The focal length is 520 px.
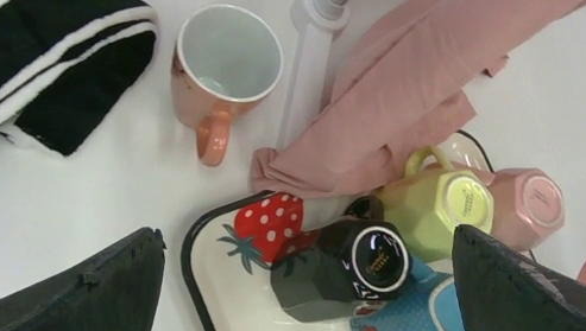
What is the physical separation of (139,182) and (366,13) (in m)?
0.32

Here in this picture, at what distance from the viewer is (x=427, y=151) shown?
1.624ft

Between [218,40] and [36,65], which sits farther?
[218,40]

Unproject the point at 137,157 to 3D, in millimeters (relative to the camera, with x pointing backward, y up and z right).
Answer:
(-436, 7, -130)

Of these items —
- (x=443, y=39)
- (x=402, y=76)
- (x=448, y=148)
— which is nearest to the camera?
(x=443, y=39)

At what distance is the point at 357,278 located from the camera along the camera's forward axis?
1.150 feet

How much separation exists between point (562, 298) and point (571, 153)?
2.070ft

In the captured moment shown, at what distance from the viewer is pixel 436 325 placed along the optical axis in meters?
0.37

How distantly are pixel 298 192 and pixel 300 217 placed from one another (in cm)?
3.3

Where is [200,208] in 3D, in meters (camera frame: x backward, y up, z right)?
(-0.443, -0.037, -0.079)

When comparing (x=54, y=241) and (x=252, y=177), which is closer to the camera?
(x=54, y=241)

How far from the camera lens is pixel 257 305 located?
1.420 ft

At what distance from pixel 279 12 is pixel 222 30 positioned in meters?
0.14

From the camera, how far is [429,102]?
313mm

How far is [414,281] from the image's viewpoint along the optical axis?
0.40 metres

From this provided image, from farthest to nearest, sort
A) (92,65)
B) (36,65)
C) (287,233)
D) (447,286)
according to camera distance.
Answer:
(287,233) > (92,65) > (447,286) > (36,65)

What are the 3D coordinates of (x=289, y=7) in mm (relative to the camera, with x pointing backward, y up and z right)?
(-542, 166, -3)

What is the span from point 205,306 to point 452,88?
0.25 m

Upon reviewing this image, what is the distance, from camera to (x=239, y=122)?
18.92 inches

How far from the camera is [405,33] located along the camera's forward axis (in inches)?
12.08

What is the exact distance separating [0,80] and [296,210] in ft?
0.83

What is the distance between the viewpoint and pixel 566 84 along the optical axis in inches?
26.55
